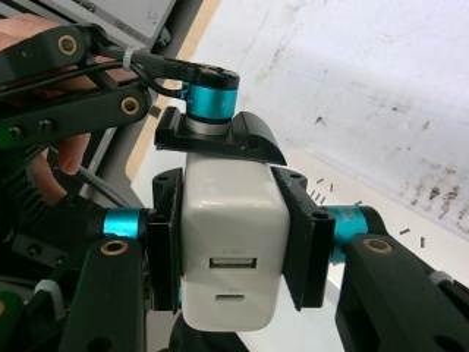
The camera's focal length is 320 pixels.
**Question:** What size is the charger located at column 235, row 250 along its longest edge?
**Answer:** 5.3 cm.

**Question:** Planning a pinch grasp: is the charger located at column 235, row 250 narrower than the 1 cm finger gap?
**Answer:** Nope.

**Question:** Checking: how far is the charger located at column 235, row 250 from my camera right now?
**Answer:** 8.6 cm.

